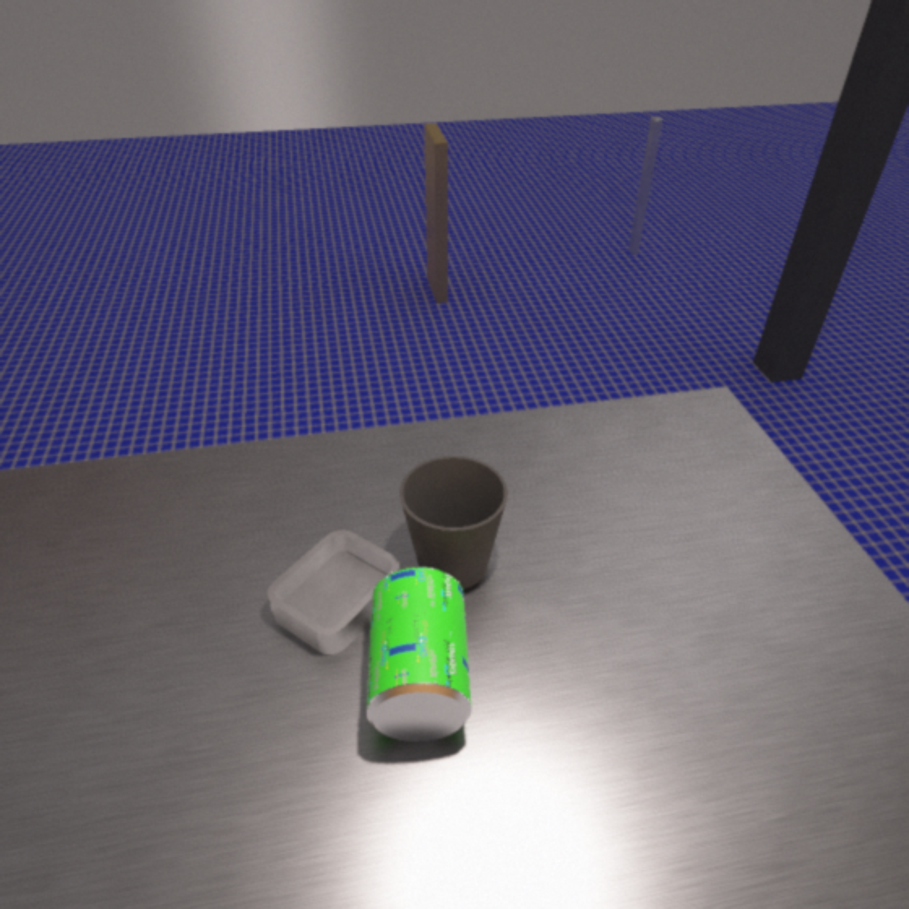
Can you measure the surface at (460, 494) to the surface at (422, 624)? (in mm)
162
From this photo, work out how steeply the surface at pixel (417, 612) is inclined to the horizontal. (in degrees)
1
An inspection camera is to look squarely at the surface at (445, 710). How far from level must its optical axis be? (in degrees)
0
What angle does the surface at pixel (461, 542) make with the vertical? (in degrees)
9
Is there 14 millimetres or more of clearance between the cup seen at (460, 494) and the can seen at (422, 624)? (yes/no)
Yes
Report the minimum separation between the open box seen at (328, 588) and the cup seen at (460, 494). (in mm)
17
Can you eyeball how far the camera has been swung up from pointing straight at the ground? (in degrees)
49
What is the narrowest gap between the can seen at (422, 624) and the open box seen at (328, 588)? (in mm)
7
